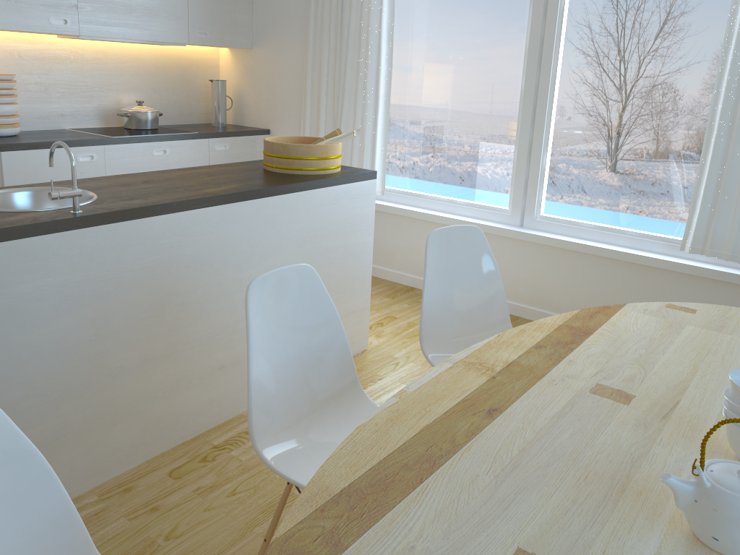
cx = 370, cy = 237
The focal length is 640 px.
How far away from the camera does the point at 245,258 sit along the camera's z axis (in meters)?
2.55

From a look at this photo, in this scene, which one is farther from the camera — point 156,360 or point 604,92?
point 604,92

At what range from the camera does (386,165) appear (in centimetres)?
449

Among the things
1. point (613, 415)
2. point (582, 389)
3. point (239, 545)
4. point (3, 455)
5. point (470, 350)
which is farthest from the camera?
point (239, 545)

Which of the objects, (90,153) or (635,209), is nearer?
(635,209)

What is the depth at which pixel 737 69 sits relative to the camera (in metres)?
3.00

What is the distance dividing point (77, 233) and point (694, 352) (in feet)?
5.99

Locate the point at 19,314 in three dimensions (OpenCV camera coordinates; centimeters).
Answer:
(-102, 23, 187)

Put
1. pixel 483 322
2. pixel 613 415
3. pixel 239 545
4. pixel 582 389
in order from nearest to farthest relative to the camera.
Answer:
1. pixel 613 415
2. pixel 582 389
3. pixel 239 545
4. pixel 483 322

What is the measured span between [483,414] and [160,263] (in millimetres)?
1336

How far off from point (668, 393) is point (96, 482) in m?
1.84

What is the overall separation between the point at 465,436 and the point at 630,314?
966mm

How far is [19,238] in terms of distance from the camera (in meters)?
1.83

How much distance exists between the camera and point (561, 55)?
143 inches

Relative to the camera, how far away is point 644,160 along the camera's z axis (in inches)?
136

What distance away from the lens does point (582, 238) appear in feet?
12.2

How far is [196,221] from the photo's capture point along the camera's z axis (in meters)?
2.33

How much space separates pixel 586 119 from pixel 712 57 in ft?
2.24

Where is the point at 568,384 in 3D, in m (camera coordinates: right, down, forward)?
(0.47, 0.35, 1.52)

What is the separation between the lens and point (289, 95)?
4.81 metres

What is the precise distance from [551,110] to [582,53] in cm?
35

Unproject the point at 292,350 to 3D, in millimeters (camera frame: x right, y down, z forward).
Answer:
(-212, 310, 1745)

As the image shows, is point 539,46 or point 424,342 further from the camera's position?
point 539,46
